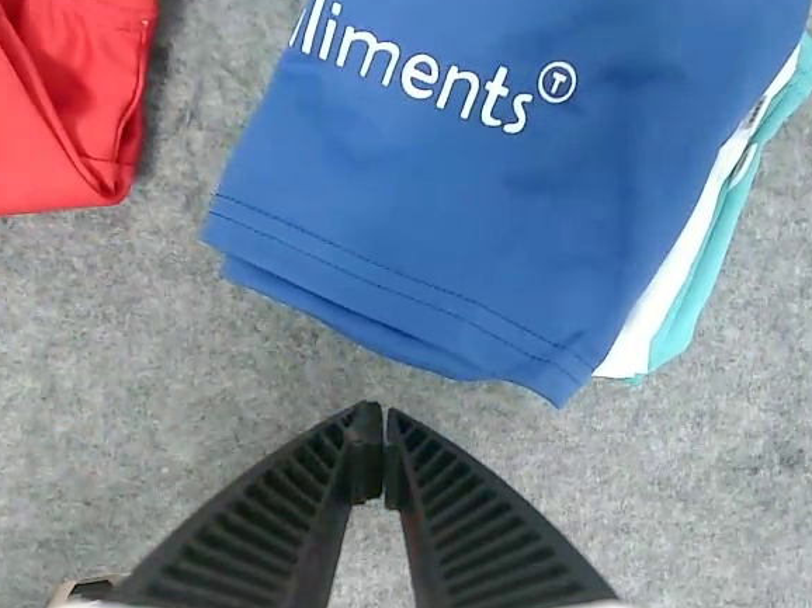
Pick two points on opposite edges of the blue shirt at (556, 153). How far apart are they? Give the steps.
True size ≈ 17.5 cm
Edge pixels: (294, 26), (732, 238)
Apparent size = √((732 - 294)² + (238 - 26)²) = 487 px
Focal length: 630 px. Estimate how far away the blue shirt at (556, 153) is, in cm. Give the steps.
Depth = focal length · true size / apparent size = 630 · 17.5 / 487 = 22.6 cm
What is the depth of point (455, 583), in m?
0.09
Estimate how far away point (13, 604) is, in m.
0.26
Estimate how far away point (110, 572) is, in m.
0.26
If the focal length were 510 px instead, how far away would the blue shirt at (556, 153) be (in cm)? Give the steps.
Depth = focal length · true size / apparent size = 510 · 17.5 / 487 = 18.3 cm
